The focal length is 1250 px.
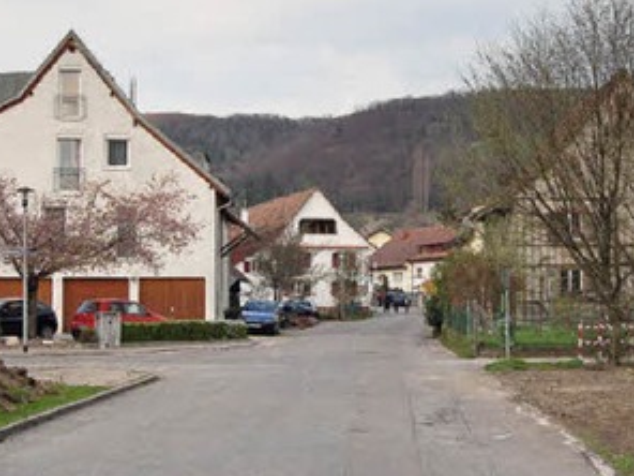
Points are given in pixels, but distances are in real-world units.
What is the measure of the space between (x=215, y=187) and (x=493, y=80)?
79.0ft

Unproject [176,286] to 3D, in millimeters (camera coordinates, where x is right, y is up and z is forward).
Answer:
(-5725, -1976, 51948)

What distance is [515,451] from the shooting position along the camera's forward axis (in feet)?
49.8

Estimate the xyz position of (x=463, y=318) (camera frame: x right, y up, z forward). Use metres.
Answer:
(4.93, -2.70, 41.76)

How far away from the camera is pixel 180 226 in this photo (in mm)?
48306

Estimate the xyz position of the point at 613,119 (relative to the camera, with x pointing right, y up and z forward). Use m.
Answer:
(6.92, 2.78, 28.71)

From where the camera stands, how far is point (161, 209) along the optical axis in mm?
47791

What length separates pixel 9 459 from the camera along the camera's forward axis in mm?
14265

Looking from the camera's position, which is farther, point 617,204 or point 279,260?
point 279,260

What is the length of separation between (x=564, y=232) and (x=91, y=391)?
495 inches

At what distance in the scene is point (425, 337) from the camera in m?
52.1

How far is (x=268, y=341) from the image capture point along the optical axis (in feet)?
156

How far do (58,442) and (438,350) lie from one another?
2604 centimetres

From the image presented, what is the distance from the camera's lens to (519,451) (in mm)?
15167

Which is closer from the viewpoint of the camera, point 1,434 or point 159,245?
point 1,434

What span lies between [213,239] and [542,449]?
37.5 m

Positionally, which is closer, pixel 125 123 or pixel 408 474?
pixel 408 474

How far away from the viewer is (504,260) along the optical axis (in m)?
37.9

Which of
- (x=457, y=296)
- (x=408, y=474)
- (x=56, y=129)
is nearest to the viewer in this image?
(x=408, y=474)

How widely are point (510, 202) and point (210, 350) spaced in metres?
14.1

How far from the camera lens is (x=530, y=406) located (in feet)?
69.0

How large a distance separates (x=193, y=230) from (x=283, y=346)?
9.04m

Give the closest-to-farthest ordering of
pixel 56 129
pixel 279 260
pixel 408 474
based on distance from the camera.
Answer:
1. pixel 408 474
2. pixel 56 129
3. pixel 279 260
